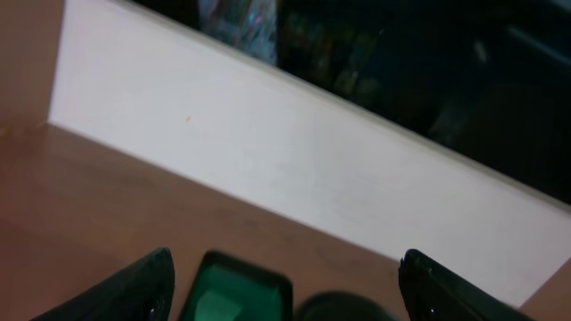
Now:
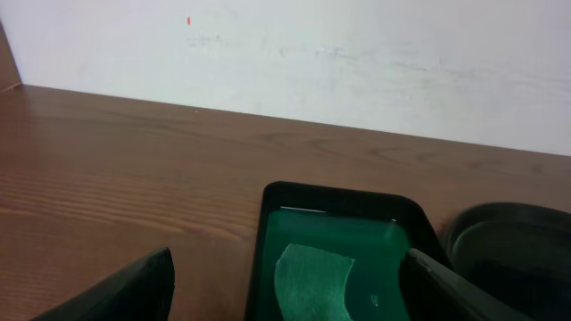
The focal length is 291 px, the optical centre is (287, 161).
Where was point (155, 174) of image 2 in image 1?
[138, 223]
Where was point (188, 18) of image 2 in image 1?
[189, 116]
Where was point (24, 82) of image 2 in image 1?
[49, 121]
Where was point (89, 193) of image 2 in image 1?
[95, 229]
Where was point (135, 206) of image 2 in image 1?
[122, 244]
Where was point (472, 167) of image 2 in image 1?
[349, 263]
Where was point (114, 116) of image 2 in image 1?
[115, 167]
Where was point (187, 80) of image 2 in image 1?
[175, 153]
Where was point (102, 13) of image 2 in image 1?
[130, 96]
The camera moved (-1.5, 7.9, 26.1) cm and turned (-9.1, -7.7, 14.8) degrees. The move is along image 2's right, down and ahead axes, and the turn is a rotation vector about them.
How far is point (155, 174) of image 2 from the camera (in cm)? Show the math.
Match in image 1: (138, 223)
Lens distortion: small
Without the rotation = (138, 223) rotated by (9.1, 7.7, -14.8) degrees = (201, 202)
Disparity in x = 201 - 155 = 46 px
Pixels from centre = 201 - 287 = -86 px
Depth = (focal length * move right - pixels from centre * move ahead) / disparity = (291 * (-1.5) - (-86) * 26.1) / 46 = (-436.5 - (-2244.6)) / 46 = 1808.1 / 46 = 39.3 cm
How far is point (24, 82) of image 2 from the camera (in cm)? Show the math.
Match in image 1: (49, 121)
Lens distortion: small
Without the rotation = (49, 121) rotated by (9.1, 7.7, -14.8) degrees = (97, 133)
Disparity in x = 97 - 24 = 73 px
Pixels from centre = 97 - 287 = -190 px
Depth = (focal length * move right - pixels from centre * move ahead) / disparity = (291 * (-1.5) - (-190) * 26.1) / 73 = (-436.5 - (-4959)) / 73 = 4522.5 / 73 = 62.0 cm
